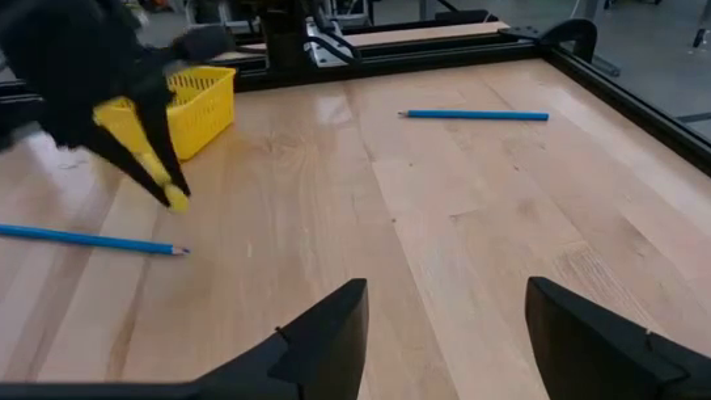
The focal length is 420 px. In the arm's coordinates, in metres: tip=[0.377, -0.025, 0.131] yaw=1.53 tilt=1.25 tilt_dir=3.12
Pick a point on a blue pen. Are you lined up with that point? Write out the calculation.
Blue pen: pixel (12, 231)
Where the gripper would land, going straight down: below the image
Gap right in the image ≈ -0.335 m
Gap up in the image ≈ 0.181 m
Image right, in the arm's axes = (cos(yaw), sin(yaw)) = (cos(1.53), sin(1.53)) = (0.041, 0.999)
Image up, in the arm's axes = (-sin(yaw), cos(yaw)) = (-0.999, 0.041)
Move = gap right * image right + gap up * image up = -0.335 * (0.041, 0.999) + 0.181 * (-0.999, 0.041) = (-0.195, -0.327) m
Target = tip + move = (0.377, -0.025) + (-0.195, -0.327) = (0.182, -0.352) m
Length of the move = sqrt((-0.195)^2 + (-0.327)^2) = 0.381 m
Lined up (within 0.02 m)? 0.381 >= 0.02, so no
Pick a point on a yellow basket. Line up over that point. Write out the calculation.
Yellow basket: pixel (200, 109)
Where the gripper would land, going straight down: below the image
Gap right in the image ≈ -0.219 m
Gap up in the image ≈ 0.316 m
Image right, in the arm's axes = (cos(yaw), sin(yaw)) = (cos(1.53), sin(1.53)) = (0.041, 0.999)
Image up, in the arm's axes = (-sin(yaw), cos(yaw)) = (-0.999, 0.041)
Move = gap right * image right + gap up * image up = -0.219 * (0.041, 0.999) + 0.316 * (-0.999, 0.041) = (-0.325, -0.206) m
Target = tip + move = (0.377, -0.025) + (-0.325, -0.206) = (0.052, -0.231) m
Length of the move = sqrt((-0.325)^2 + (-0.206)^2) = 0.385 m
Lined up before moving (within 0.02 m)? 0.385 >= 0.02, so no
